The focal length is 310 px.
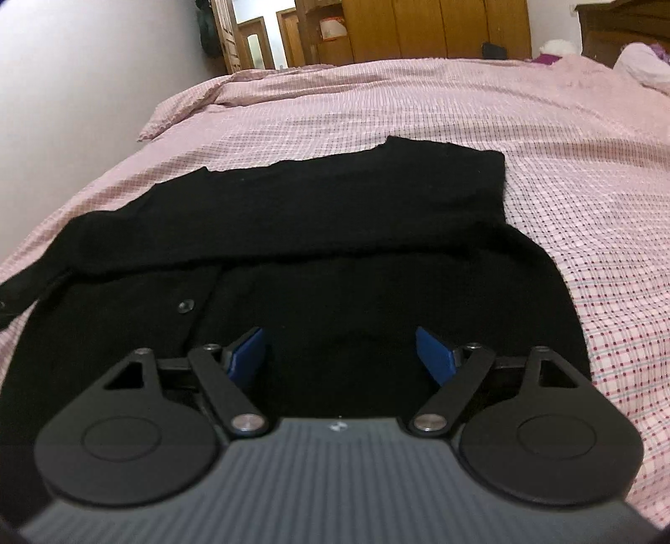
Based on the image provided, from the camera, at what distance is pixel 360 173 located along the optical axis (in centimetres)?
28.8

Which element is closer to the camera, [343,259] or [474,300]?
[474,300]

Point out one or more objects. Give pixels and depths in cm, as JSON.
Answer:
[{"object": "dark button", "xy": [186, 305], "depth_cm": 17.8}, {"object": "pink checked bed cover", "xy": [565, 176], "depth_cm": 24.5}, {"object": "black knit cardigan", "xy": [318, 234], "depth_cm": 21.4}]

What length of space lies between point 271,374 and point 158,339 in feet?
0.267

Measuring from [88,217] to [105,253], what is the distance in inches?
4.93

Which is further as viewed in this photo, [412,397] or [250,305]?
[250,305]

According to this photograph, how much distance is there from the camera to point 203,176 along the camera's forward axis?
1.241 feet

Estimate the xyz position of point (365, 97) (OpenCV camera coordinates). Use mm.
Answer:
(55, -363, 609)

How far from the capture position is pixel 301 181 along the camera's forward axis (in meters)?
0.299

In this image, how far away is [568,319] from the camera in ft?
0.427

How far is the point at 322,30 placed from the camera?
2390 mm

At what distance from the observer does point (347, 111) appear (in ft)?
1.546

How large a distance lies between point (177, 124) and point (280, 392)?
1.054 m

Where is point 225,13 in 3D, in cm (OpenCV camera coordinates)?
(-114.6, -251.1, 219.3)

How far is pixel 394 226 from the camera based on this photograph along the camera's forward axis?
0.681ft

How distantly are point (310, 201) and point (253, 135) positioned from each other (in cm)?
28.7

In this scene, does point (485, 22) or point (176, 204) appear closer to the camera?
point (176, 204)

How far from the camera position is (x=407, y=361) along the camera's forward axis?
0.130 meters
